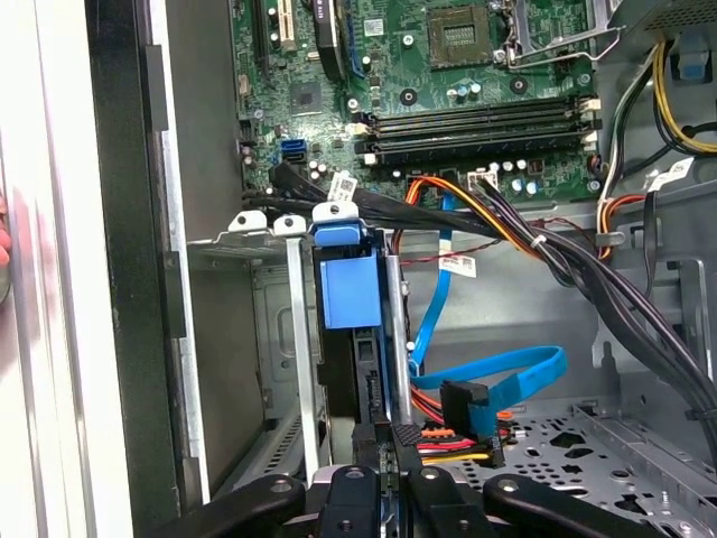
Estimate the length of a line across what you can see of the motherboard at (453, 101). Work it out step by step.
True size ~ 24.1 cm
Endpoints: (238, 101), (598, 101)
Size in the image = 598 - 238 = 360 px
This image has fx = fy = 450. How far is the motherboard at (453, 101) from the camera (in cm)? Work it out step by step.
Distance = focal length * true size / size in the image = 450 * 24.1 / 360 = 30.1 cm
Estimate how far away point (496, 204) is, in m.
0.257
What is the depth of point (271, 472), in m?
0.225
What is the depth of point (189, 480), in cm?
16.3
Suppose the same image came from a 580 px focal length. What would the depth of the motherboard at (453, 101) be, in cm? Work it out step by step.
Distance = focal length * true size / size in the image = 580 * 24.1 / 360 = 38.8 cm
